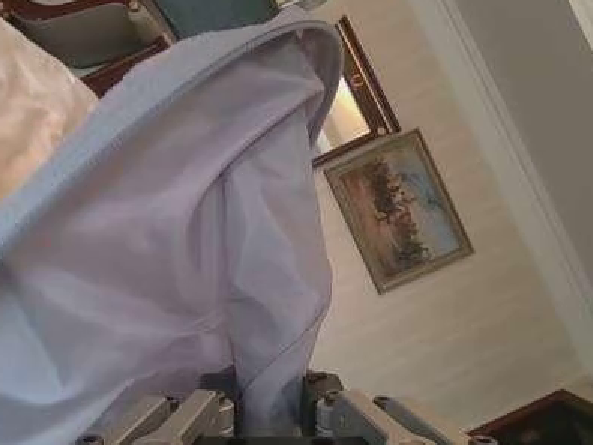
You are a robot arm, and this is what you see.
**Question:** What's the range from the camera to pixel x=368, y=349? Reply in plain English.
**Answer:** I'd say 3.56 meters.

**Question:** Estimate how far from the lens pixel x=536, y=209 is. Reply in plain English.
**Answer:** Maybe 3.65 meters.

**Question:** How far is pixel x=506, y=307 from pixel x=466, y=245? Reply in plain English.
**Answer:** They're about 0.44 meters apart.

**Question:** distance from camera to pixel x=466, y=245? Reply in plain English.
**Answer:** Close to 3.61 meters.

